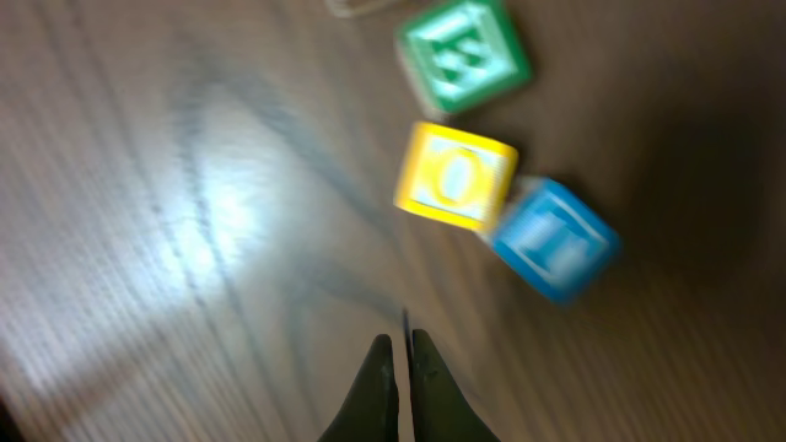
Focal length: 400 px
**Question:** What is the distance between the camera and the blue-edged block? (Unit: cm)
**Answer:** approximately 13.0 centimeters

**Question:** will need to grip the blue-edged block, how wide is it
(Unit: cm)
**Answer:** approximately 3.5 centimeters

